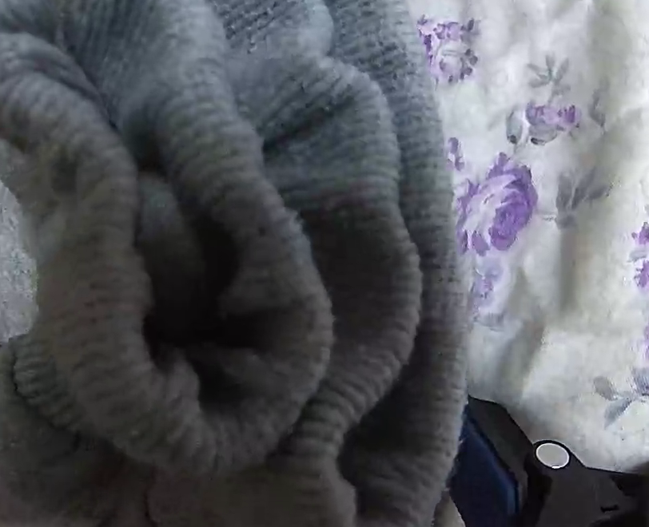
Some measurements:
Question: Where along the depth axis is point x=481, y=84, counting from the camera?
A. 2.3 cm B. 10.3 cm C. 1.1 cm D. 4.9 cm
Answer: B. 10.3 cm

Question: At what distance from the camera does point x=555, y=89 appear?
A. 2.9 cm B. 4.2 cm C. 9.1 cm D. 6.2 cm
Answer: C. 9.1 cm

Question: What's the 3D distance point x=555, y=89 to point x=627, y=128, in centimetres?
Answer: 1.9 cm.

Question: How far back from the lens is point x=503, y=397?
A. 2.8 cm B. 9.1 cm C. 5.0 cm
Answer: B. 9.1 cm

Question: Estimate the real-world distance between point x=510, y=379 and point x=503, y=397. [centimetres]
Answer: 0.4 cm.

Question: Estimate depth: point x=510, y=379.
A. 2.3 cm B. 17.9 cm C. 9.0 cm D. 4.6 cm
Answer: C. 9.0 cm

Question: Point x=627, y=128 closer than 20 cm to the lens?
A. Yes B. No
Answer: A. Yes

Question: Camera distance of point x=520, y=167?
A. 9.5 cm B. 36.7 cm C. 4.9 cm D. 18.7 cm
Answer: A. 9.5 cm

